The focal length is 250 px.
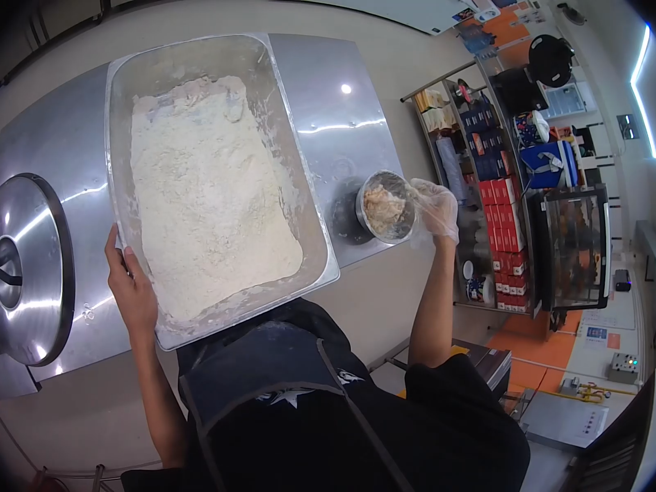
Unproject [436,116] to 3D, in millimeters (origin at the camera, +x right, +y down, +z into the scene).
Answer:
(859, -1050, 1710)

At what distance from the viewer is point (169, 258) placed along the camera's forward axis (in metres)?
0.381

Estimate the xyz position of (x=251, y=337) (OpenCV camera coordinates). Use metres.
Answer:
(-0.109, 0.129, 0.332)

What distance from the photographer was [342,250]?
2.061ft

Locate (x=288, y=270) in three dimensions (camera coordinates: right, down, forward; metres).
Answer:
(-0.077, 0.047, 0.487)

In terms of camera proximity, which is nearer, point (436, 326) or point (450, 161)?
point (436, 326)

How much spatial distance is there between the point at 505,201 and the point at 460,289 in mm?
905

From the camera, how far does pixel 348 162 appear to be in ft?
2.041

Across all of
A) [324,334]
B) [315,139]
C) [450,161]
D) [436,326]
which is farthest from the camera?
[450,161]

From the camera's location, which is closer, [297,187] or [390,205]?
[297,187]

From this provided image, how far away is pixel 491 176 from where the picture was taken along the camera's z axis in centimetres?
147.5

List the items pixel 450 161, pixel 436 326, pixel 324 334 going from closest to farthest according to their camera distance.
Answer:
pixel 436 326
pixel 324 334
pixel 450 161

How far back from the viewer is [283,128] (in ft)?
1.356

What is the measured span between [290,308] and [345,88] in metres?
0.593

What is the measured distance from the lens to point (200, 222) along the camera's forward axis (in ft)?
1.401

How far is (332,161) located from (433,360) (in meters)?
0.493

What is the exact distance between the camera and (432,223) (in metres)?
0.419

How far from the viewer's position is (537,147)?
1207 mm

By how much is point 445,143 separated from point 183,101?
6.344 ft

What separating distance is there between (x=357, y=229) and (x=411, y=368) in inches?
14.51

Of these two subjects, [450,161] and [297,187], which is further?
[450,161]

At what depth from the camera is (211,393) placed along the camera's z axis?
0.204 metres

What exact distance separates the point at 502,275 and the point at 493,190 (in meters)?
0.647
